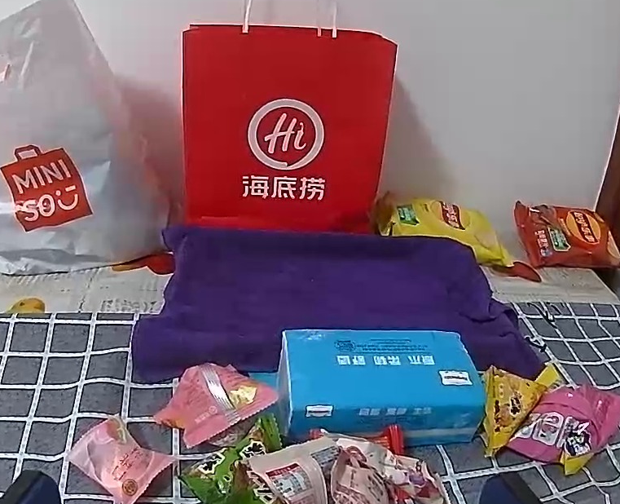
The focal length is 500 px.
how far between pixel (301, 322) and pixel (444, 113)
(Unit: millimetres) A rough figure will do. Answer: 390 millimetres.
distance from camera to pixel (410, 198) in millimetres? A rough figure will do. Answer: 714 millimetres.
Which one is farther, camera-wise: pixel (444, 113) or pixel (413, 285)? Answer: Pixel (444, 113).
